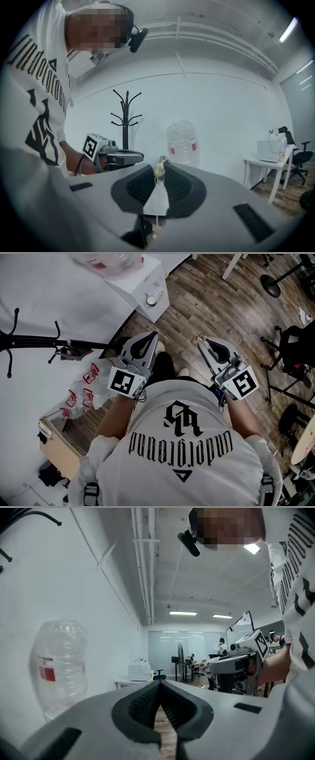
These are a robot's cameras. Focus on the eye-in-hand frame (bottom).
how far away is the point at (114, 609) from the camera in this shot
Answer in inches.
51.9 inches

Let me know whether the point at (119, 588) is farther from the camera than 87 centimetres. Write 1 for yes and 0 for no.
1

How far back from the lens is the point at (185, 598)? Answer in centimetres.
345.8 centimetres

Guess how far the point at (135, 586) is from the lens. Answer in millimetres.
2542 millimetres

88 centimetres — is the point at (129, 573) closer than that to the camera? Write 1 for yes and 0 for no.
0

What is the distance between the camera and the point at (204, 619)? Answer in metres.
4.224 metres

